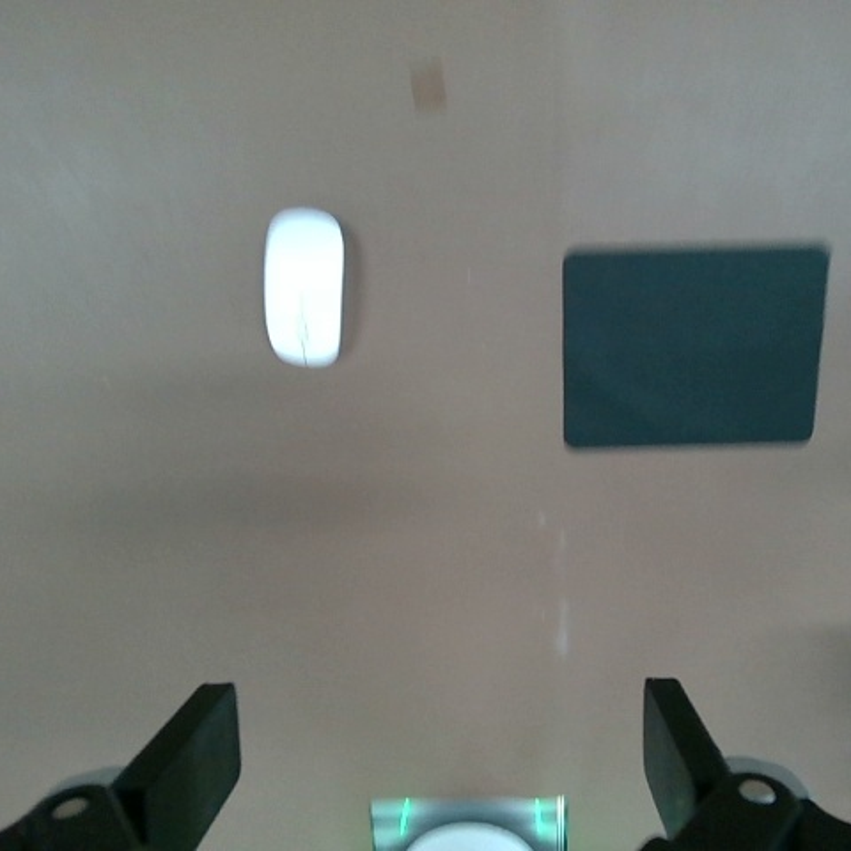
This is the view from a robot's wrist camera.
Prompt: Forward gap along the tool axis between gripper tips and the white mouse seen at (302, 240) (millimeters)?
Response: ~371 mm

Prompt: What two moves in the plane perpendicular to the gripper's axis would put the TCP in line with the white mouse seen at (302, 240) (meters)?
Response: left by 0.131 m, up by 0.176 m

